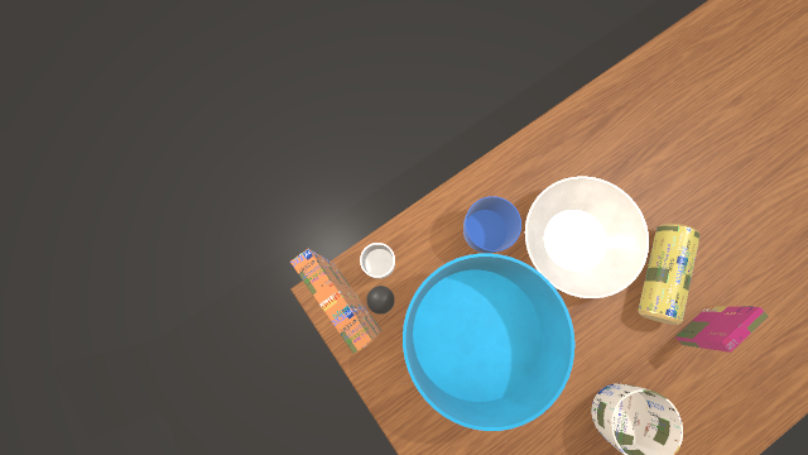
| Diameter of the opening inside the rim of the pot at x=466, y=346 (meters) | 0.20 m |
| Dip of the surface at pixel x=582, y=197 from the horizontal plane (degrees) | 45 degrees |
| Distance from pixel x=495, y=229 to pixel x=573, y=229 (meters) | 0.12 m |
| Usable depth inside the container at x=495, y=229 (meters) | 0.06 m |
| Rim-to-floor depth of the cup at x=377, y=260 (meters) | 0.04 m |
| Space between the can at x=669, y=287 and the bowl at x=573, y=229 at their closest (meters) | 0.02 m |
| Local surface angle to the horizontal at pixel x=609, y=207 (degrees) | 45 degrees |
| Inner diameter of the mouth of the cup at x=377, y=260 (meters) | 0.04 m |
